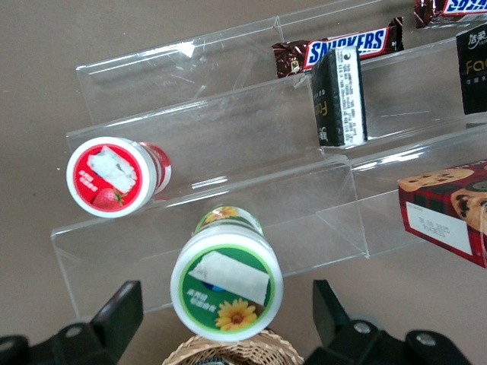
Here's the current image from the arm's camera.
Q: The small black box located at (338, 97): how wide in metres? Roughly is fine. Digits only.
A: 0.04
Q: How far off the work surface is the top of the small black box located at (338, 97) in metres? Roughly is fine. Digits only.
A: 0.15
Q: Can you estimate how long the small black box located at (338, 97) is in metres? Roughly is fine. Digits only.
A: 0.07
